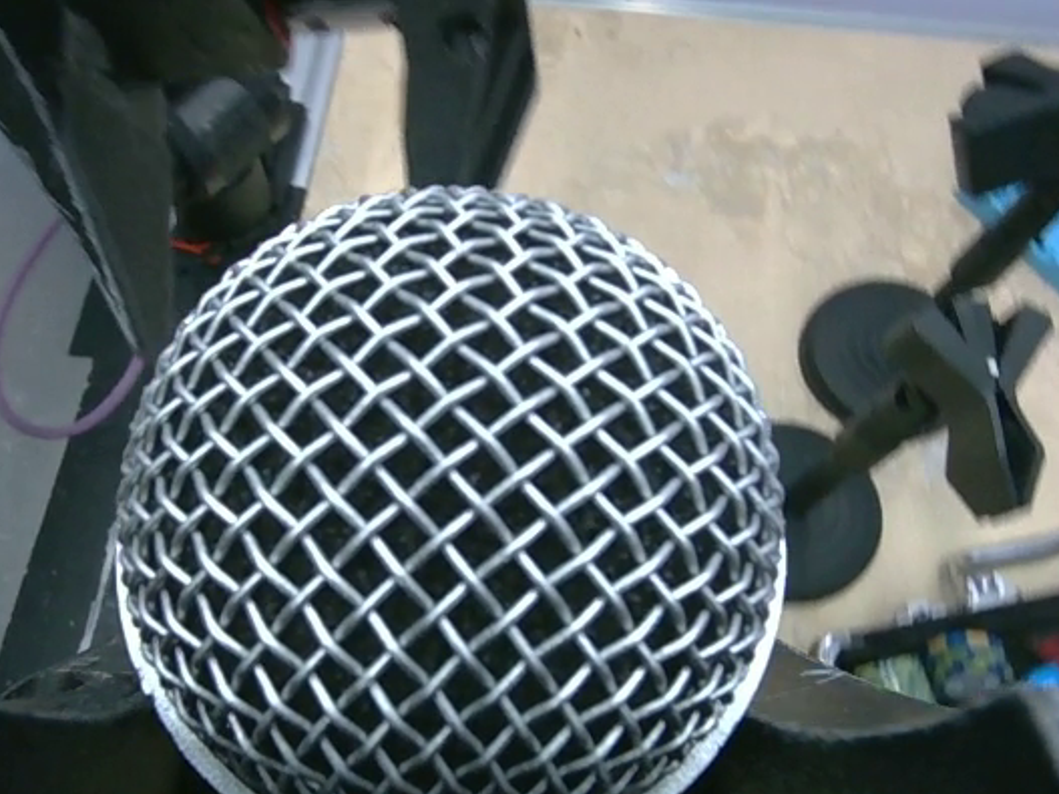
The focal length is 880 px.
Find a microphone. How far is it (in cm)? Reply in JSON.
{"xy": [451, 527], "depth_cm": 6.5}
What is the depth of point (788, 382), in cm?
55.3
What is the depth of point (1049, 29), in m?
0.69
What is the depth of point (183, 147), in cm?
46.8
